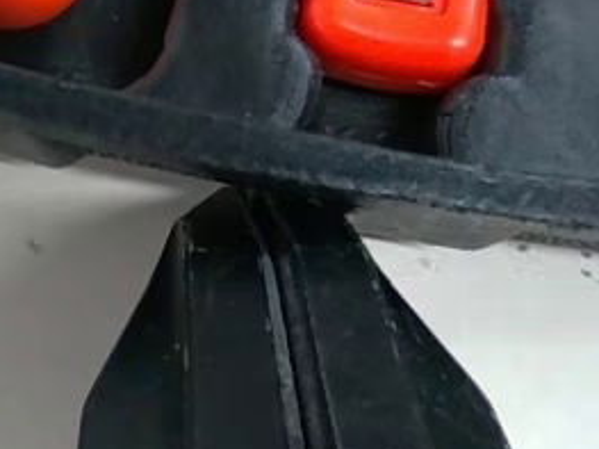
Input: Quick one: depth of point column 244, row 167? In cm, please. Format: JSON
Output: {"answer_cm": 7.3}
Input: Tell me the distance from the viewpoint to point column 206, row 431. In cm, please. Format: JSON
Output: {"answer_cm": 6.1}
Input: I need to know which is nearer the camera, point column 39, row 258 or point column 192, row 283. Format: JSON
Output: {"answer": "point column 192, row 283"}
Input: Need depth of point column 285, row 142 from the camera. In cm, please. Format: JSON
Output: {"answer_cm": 7.5}
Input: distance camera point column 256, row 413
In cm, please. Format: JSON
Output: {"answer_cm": 6.2}
